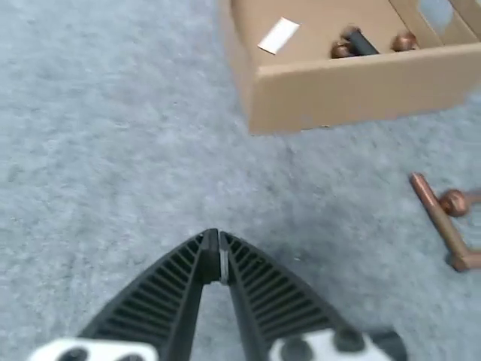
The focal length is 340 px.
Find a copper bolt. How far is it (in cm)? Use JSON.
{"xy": [456, 202], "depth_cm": 23.6}
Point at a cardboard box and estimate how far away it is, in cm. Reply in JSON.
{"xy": [296, 89], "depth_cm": 23.2}
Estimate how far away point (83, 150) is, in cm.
25.8
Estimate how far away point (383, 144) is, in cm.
27.5
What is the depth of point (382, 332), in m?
0.21
